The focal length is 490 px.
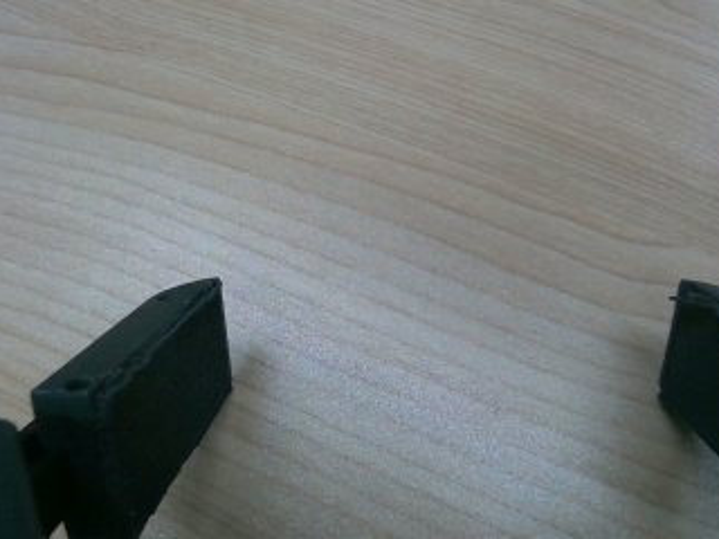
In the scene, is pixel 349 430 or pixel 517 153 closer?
pixel 349 430

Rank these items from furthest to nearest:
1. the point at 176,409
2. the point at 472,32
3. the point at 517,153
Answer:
1. the point at 472,32
2. the point at 517,153
3. the point at 176,409

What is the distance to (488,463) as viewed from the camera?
0.295 feet

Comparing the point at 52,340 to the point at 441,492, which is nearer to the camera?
the point at 441,492

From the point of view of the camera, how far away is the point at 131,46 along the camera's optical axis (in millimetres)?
151

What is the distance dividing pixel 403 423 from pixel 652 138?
0.320 feet

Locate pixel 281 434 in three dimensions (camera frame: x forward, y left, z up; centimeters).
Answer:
(9.6, 1.5, -3.2)

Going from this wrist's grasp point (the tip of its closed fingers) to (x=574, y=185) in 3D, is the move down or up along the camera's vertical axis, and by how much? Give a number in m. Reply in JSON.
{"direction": "up", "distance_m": 0.027}

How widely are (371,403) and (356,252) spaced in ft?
0.113

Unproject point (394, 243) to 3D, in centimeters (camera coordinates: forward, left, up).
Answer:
(11.3, -0.8, 0.6)

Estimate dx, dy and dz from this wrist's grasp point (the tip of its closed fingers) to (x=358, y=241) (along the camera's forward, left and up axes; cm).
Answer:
(0.3, 1.9, 1.3)

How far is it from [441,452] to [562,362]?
3.1cm

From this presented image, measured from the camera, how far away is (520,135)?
0.409 ft

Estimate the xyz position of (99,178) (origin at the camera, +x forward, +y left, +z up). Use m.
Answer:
(0.128, 0.065, 0.023)

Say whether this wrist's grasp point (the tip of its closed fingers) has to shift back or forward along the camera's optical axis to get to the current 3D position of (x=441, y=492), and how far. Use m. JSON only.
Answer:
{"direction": "back", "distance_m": 0.023}

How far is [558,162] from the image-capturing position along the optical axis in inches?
4.73

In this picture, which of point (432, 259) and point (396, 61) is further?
point (396, 61)

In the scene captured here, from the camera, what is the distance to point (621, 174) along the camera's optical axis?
0.383 ft

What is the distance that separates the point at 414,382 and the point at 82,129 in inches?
4.38

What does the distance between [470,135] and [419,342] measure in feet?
0.191

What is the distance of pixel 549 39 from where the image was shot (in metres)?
0.141

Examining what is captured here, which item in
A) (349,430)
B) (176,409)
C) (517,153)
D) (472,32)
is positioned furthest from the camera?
(472,32)

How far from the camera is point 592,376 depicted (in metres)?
0.095

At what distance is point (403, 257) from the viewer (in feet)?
0.365

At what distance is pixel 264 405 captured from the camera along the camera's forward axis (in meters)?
0.099

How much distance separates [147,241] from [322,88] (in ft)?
0.203

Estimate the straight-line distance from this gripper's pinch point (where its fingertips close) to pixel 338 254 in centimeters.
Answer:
2.5
